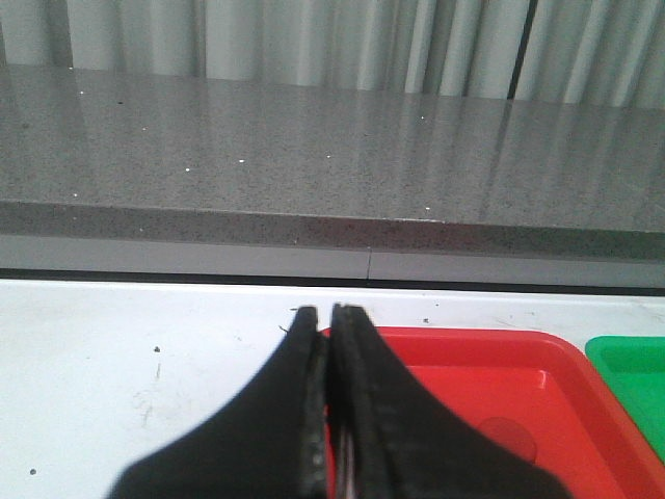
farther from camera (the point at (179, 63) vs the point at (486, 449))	point at (179, 63)
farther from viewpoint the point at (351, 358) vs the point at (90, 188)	point at (90, 188)
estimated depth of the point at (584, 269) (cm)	63
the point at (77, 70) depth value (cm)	110
